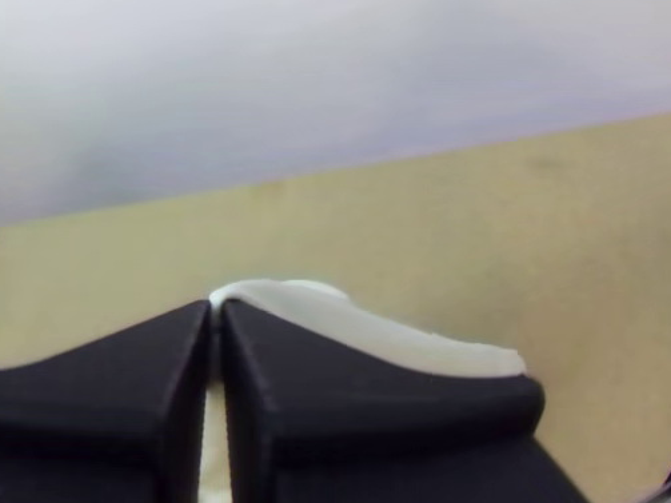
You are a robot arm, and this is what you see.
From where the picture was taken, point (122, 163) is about 71.0 cm away.
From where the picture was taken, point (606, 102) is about 51.5 cm away.
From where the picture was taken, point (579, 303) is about 33.4 cm away.
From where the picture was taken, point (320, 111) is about 58.6 cm away.
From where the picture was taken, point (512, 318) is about 34.9 cm away.
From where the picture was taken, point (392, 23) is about 46.8 cm away.
